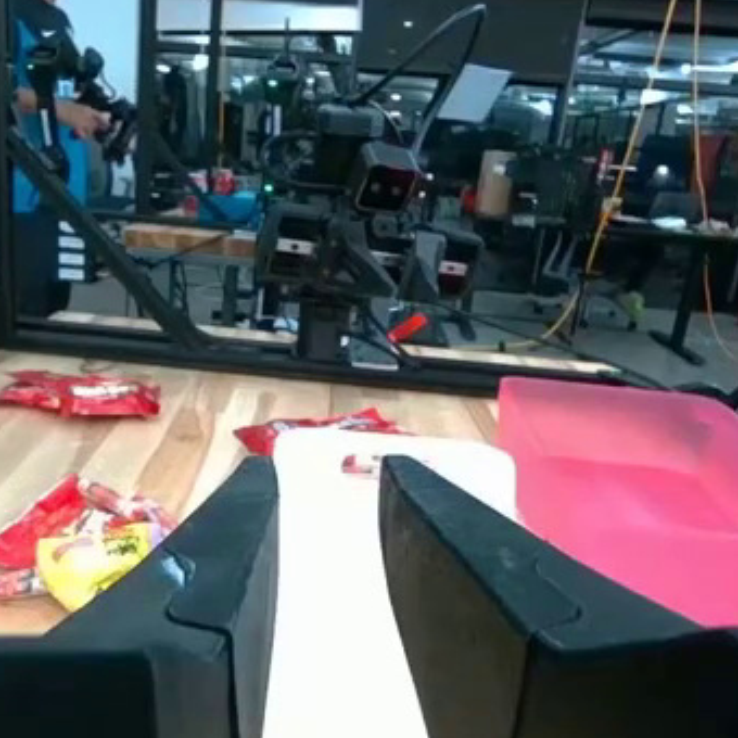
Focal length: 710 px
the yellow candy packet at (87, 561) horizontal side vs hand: Left
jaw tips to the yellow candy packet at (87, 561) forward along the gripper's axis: 8.7 inches
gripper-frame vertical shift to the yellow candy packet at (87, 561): Down: 6.6 inches
